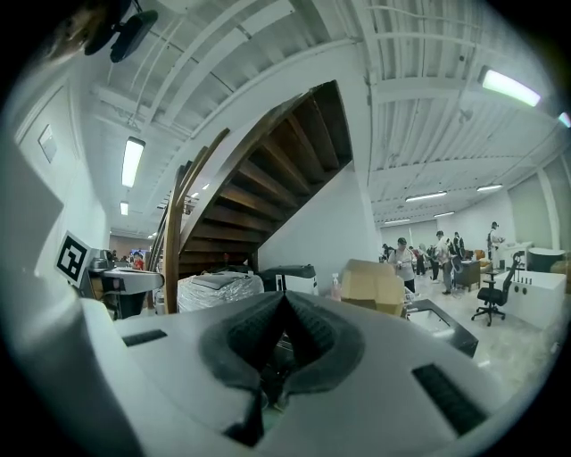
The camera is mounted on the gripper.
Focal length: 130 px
1. Say which is nearer to the lens: the spot at [286, 252] or the cardboard box at [370, 285].
It looks like the cardboard box at [370, 285] is nearer.
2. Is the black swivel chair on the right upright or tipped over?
Upright
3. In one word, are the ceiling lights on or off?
On
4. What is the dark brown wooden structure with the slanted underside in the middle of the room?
A staircase
5. Distance of the spot at [277, 114] from the lens? (Unit: cm)
That's 80 centimeters.
